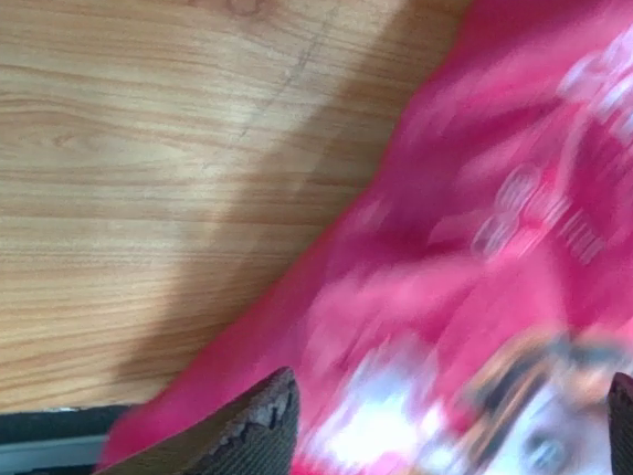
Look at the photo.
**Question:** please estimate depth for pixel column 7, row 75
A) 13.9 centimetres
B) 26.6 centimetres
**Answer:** A

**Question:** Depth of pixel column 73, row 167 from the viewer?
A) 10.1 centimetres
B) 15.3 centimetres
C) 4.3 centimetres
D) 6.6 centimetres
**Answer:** B

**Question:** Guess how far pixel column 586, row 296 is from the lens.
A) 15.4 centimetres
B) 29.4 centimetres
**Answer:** A

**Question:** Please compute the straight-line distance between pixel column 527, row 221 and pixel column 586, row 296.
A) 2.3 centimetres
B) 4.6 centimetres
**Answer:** A

